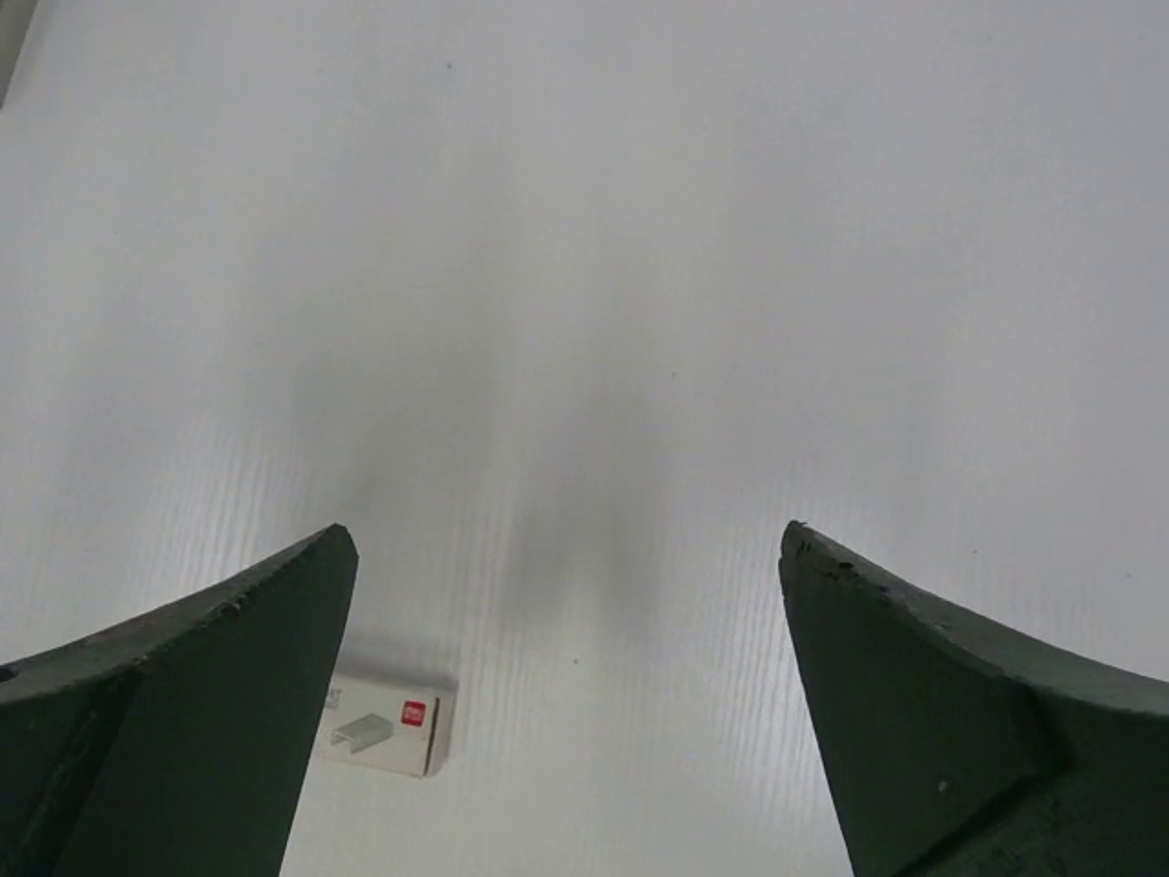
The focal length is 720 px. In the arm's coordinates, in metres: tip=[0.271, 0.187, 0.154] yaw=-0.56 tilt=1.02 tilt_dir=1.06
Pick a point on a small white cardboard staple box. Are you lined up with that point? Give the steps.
Small white cardboard staple box: pixel (388, 726)
Going straight down, the gripper lands at: (595, 547)
Gap right in the image ≈ -0.076 m
Gap up in the image ≈ -0.068 m
Image right, in the arm's axes = (cos(yaw), sin(yaw)) = (cos(-0.56), sin(-0.56)) = (0.847, -0.531)
Image up, in the arm's axes = (-sin(yaw), cos(yaw)) = (0.531, 0.847)
Move = gap right × image right + gap up × image up = -0.076 × (0.847, -0.531) + (-0.068) × (0.531, 0.847) = (-0.100, -0.017) m
Target = tip + move = (0.271, 0.187) + (-0.100, -0.017) = (0.171, 0.170) m
Distance to move = √((-0.100)² + (-0.017)²) = 0.101 m
Lined up (within 0.02 m)? 0.101 ≥ 0.02, so no
